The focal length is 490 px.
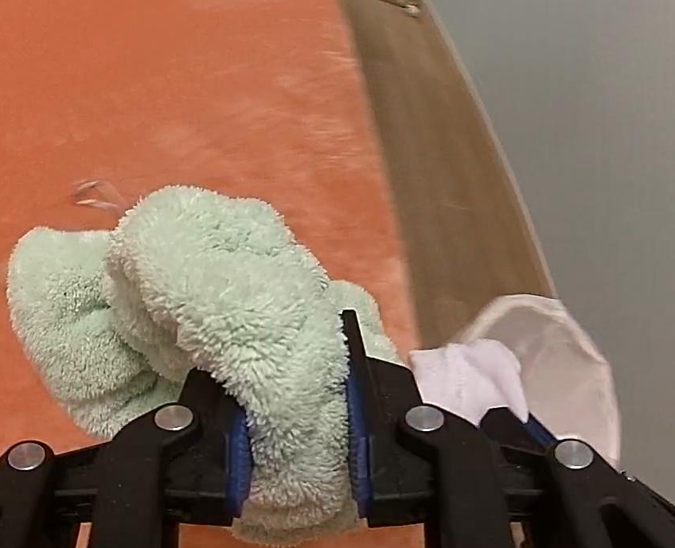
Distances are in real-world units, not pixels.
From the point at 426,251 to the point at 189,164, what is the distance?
34.80 inches

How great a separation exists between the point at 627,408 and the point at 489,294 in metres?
0.49

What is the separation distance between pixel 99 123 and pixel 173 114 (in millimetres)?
80

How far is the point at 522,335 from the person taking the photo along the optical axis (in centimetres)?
55.7

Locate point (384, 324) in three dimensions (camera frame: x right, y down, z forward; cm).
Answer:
(4.4, 4.8, 45.9)

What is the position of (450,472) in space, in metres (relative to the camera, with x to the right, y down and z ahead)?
(0.017, 0.031, 0.069)

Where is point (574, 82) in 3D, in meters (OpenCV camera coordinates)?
(0.697, -0.523, 1.218)

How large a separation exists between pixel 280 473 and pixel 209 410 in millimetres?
20

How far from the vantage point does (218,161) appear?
464mm

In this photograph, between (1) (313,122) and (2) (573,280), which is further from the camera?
(2) (573,280)

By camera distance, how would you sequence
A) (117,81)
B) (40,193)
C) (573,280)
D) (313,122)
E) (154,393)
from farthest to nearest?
(573,280)
(313,122)
(117,81)
(40,193)
(154,393)

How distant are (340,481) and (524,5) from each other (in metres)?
1.71

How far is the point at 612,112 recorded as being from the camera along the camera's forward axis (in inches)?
43.28

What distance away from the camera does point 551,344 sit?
0.55 metres

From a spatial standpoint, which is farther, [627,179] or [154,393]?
[627,179]

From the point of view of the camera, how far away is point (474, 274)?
4.225ft

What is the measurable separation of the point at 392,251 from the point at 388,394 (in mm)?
423

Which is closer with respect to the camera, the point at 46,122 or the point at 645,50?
the point at 46,122

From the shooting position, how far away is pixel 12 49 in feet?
1.35

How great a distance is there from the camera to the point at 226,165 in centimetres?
46.6

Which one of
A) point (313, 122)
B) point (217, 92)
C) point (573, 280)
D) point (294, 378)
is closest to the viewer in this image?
point (294, 378)

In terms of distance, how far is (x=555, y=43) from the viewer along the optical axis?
1.27 metres

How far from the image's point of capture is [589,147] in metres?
1.18
